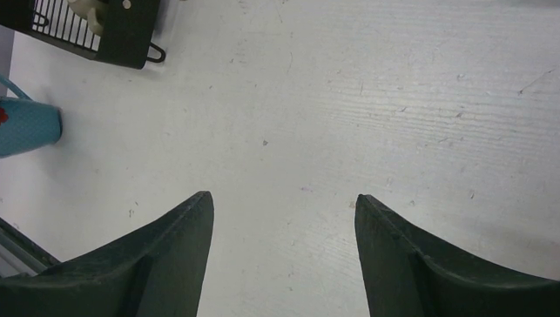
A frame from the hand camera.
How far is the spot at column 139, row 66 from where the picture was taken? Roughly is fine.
It's about 0.39 meters away.
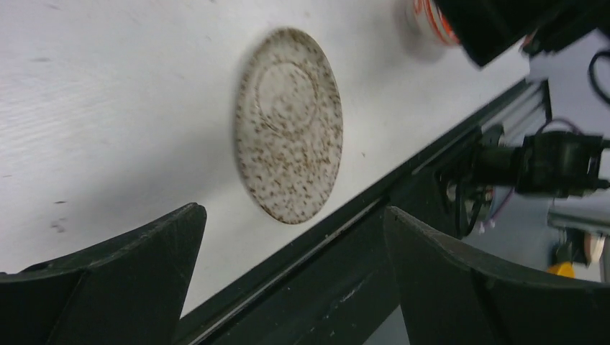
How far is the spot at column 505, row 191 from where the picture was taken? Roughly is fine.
It's about 0.56 meters away.
